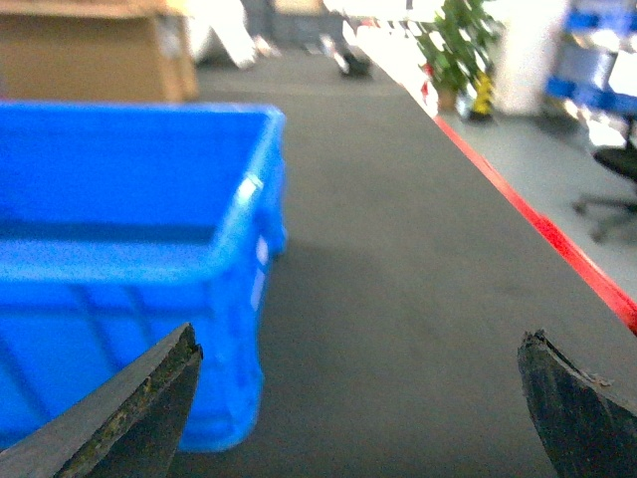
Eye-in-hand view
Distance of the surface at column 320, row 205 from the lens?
647 millimetres.

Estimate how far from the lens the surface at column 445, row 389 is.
346 millimetres.

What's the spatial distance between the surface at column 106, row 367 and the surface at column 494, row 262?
449 millimetres.

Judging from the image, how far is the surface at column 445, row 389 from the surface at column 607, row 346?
186 millimetres.

